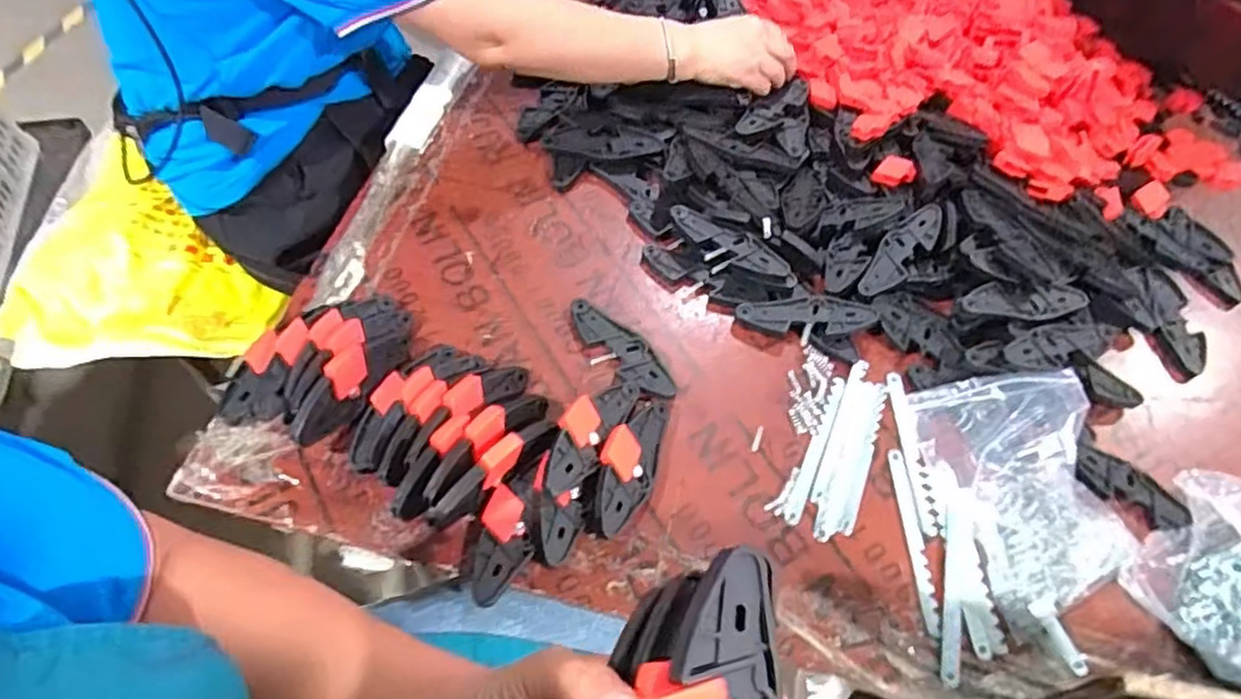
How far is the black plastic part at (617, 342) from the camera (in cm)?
65.2
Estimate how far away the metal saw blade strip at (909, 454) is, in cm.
61.9
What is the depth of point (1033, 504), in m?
0.57
